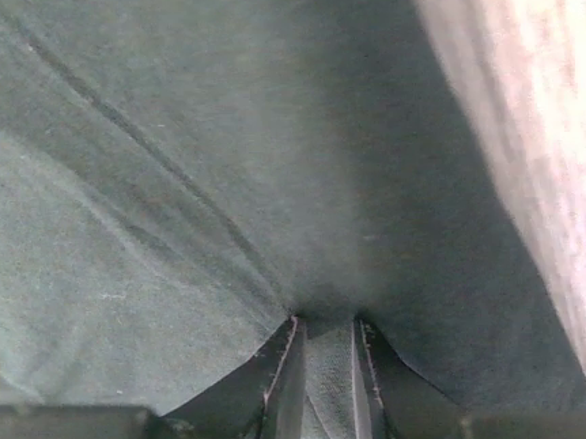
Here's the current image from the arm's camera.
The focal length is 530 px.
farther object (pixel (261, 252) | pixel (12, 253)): pixel (12, 253)
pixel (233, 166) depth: 12.0 cm
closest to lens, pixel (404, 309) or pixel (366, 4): pixel (366, 4)
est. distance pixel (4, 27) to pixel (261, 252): 7.3 cm
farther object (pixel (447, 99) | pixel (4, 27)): pixel (4, 27)
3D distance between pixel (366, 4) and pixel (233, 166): 4.8 cm
